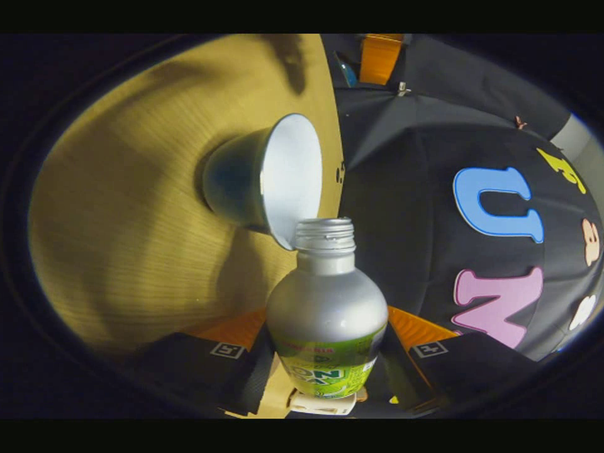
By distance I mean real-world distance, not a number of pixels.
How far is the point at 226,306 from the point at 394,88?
2.464 feet

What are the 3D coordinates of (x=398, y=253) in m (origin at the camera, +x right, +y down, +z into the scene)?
(0.252, 0.081, 0.475)

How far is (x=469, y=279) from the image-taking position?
0.340 meters

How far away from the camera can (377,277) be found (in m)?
0.481

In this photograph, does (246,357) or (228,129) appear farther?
(228,129)

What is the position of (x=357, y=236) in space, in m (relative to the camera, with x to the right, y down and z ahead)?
(0.161, 0.032, 0.567)

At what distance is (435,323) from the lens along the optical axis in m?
0.343

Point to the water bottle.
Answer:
[326,302]

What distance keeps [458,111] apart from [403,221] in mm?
461

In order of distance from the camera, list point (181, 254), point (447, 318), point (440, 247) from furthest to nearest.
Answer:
1. point (440, 247)
2. point (447, 318)
3. point (181, 254)

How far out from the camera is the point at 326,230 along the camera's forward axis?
90mm

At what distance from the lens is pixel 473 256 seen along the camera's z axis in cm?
35.8

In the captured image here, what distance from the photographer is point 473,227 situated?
1.252ft

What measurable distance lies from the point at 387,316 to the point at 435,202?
514 millimetres

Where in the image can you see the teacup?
(265, 180)

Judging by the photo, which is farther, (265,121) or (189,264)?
(265,121)

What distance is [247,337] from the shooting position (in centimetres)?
8.6

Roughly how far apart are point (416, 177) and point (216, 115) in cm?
57.5

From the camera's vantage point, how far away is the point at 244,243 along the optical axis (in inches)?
5.47
